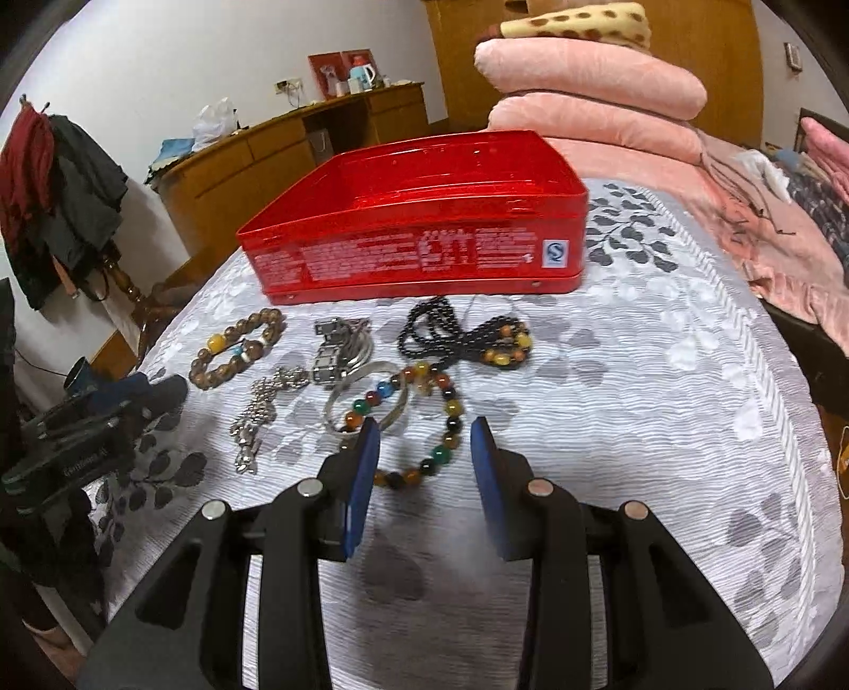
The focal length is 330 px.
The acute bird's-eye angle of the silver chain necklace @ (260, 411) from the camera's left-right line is 69 degrees.
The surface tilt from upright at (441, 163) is 4 degrees.
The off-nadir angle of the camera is 45 degrees.
